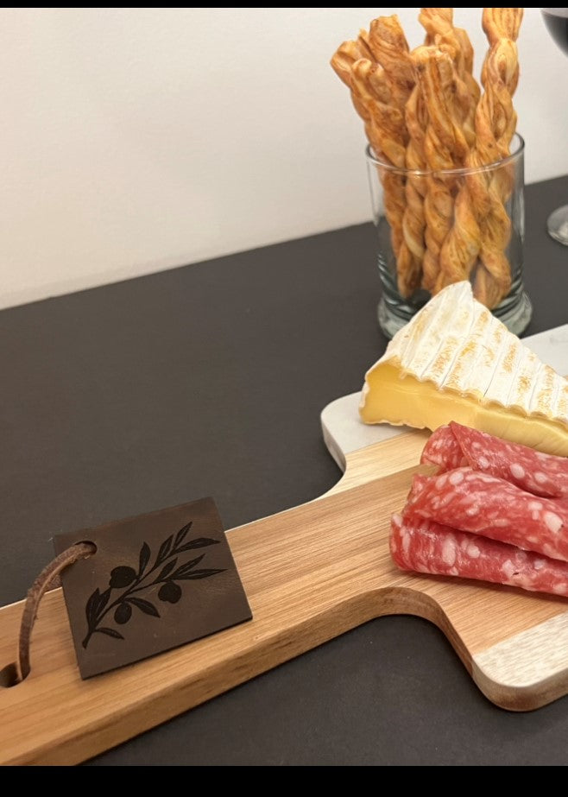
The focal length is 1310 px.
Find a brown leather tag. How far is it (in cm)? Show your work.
Position in the image: (150, 586)
Opposite edges: (71, 628), (228, 545)
Span in the image = √((228 − 71)² + (628 − 545)²) = 178 px
Physical span ≈ 7.2 cm
Depth = focal length × physical span ÷ span in the image = 1310 × 7.2 ÷ 178 = 53.0 cm
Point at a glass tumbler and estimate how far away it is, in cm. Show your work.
Position in the image: (451, 236)
Opposite edges: (376, 232), (521, 239)
Span in the image = √((521 − 376)² + (239 − 232)²) = 145 px
Physical span ≈ 7.2 cm
Depth = focal length × physical span ÷ span in the image = 1310 × 7.2 ÷ 145 = 65.0 cm
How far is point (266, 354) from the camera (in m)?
0.711
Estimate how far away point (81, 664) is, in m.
0.506
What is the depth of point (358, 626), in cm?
53.8
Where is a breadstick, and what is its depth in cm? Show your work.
Position in the image: (497, 148)
Opposite edges: (492, 306), (502, 9)
Span in the image = √((502 − 492)² + (306 − 9)²) = 297 px
Physical span ≈ 14.1 cm
Depth = focal length × physical span ÷ span in the image = 1310 × 14.1 ÷ 297 = 62.2 cm
